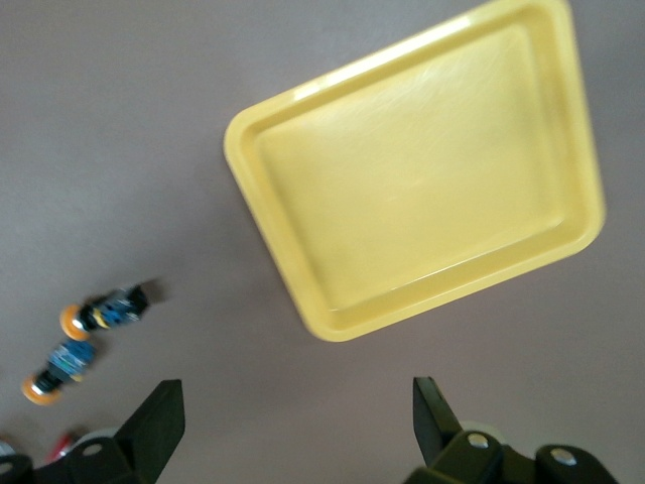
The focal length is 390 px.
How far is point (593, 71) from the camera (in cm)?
38.1
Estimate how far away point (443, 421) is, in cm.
11.6
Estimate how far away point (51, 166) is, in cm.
39.5
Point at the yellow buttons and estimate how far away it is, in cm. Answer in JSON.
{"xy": [102, 313], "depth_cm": 41.4}
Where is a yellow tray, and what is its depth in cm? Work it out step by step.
Position in the image: (423, 182)
Edge pixels: (267, 243), (586, 104)
Size in the image = √((586 - 267)² + (243 - 104)²) = 348 px
Real size ≈ 33.7 cm
Depth = focal length × real size / size in the image = 390 × 33.7 / 348 = 37.8 cm
